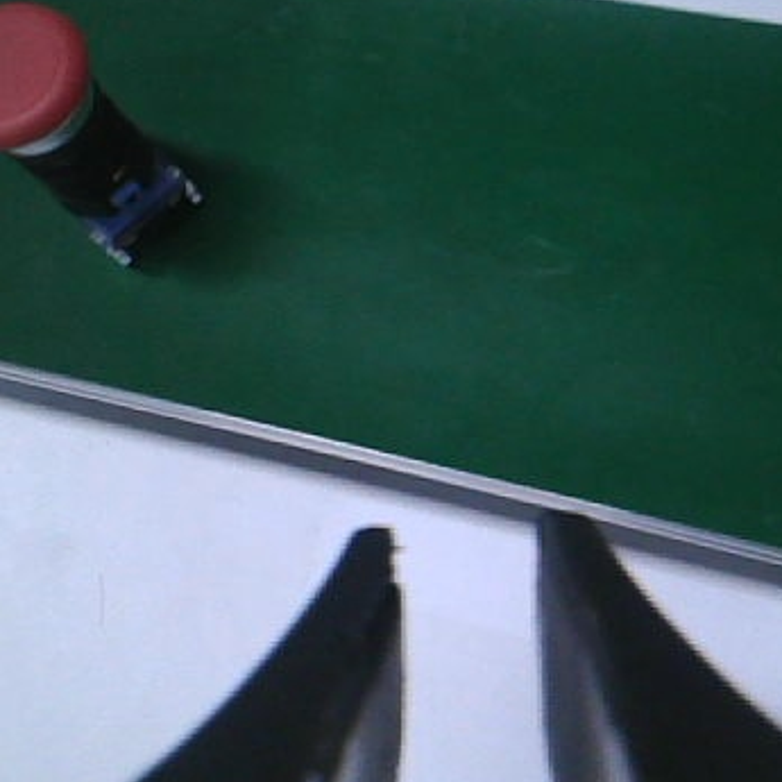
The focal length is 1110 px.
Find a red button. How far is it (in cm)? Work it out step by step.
Pixel: (12, 69)
Opposite edges: (9, 3), (9, 148)
Size in the image = 148 − 3 = 145 px
Real size ≈ 3.2 cm
Depth = focal length × real size ÷ size in the image = 1110 × 3.2 ÷ 145 = 24.5 cm
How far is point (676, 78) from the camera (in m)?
0.317
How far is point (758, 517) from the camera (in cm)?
27.5
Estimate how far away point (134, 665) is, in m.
0.352
